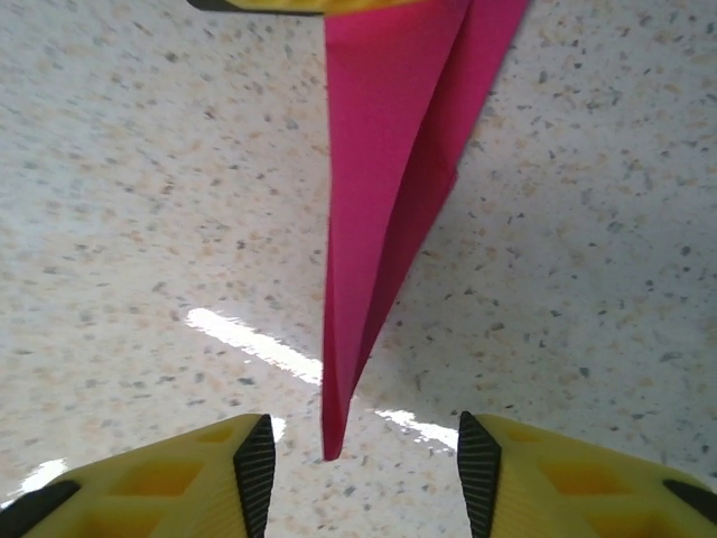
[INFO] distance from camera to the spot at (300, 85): 5 inches.
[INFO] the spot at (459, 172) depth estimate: 5 inches.
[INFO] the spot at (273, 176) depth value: 5 inches.
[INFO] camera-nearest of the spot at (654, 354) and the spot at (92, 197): The spot at (654, 354).
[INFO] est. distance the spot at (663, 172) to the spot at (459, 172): 2 inches.
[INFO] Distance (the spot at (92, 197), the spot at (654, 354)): 7 inches.
